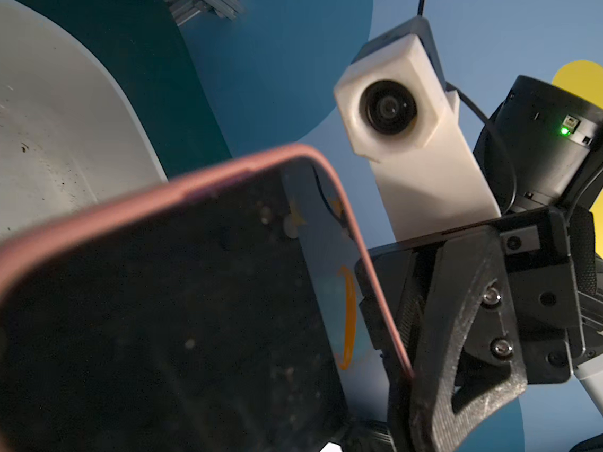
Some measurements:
measured depth of the spot at (211, 21): 63.7 cm
the spot at (58, 0) z distance from camera: 42.9 cm
the spot at (559, 245) distance from lens: 13.0 cm
the spot at (453, 448) depth from viewpoint: 9.2 cm
depth offset the spot at (62, 0) relative to the spot at (488, 239): 31.2 cm
